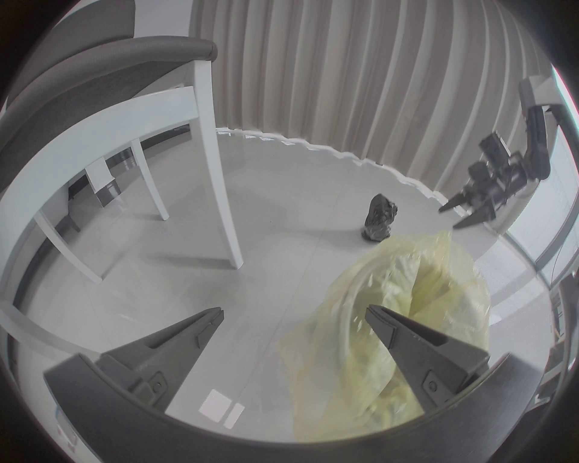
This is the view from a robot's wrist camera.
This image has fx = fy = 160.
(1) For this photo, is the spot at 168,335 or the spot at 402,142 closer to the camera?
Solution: spot at 168,335
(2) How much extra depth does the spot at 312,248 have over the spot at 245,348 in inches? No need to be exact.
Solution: 8
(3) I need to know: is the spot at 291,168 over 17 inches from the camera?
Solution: yes
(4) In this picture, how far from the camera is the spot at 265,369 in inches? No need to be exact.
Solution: 10
